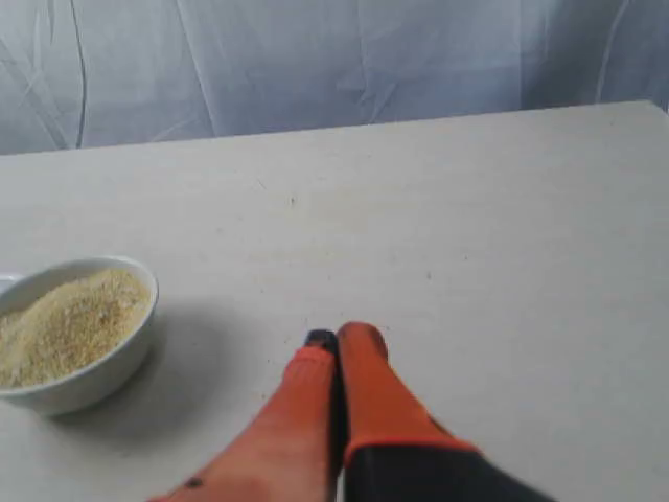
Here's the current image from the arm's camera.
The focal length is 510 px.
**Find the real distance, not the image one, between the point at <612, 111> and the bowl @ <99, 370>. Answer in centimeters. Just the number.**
62.0

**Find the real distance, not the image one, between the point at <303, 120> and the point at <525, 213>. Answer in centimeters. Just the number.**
41.3

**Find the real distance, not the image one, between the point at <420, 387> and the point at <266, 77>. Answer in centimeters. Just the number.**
55.4

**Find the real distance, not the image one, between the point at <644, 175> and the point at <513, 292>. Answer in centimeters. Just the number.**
22.6

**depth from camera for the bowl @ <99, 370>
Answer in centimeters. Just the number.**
31.7

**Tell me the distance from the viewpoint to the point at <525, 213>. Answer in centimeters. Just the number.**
47.7

